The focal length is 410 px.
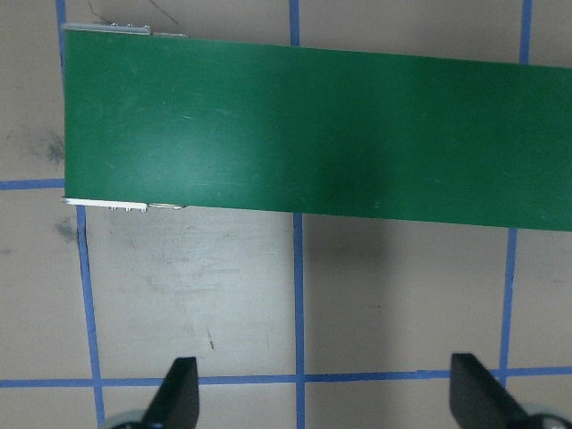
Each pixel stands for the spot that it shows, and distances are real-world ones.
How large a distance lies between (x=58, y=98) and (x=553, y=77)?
495mm

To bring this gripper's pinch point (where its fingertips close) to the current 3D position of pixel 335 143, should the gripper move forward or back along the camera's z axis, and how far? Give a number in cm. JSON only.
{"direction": "forward", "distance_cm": 22.6}

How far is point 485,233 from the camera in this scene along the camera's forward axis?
46.6cm

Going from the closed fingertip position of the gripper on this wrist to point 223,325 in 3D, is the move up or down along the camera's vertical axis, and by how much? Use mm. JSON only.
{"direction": "down", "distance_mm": 72}

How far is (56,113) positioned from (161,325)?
0.859 ft

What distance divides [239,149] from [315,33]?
0.16m

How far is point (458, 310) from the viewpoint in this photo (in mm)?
479

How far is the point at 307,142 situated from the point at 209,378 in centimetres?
30.4

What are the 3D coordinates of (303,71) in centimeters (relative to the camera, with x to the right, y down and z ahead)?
(1.2, -13.0, 37.6)

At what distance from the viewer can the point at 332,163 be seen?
1.275 ft

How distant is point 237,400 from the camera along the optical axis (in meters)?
0.49

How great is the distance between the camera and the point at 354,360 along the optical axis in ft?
1.60

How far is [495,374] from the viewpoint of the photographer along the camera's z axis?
49.1cm

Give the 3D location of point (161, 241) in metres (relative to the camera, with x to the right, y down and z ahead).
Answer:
(-0.145, 0.031, 0.466)

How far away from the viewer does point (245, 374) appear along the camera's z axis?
0.49 m

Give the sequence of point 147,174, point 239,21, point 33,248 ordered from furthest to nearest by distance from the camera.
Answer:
point 33,248, point 239,21, point 147,174

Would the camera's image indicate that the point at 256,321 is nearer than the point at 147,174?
No

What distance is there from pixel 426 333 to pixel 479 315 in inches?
2.54

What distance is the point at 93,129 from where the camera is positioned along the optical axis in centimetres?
37.9

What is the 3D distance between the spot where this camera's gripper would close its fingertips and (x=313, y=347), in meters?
0.34

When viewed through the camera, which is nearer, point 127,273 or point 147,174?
point 147,174

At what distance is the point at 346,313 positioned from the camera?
18.87 inches

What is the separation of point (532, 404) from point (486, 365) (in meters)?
0.08

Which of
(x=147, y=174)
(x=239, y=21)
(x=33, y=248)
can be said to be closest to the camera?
(x=147, y=174)

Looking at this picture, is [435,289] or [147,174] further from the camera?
[435,289]

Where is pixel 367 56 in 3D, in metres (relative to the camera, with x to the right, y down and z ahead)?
(0.071, -0.143, 0.377)

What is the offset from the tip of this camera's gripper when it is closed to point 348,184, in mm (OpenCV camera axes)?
(43, -86, 231)
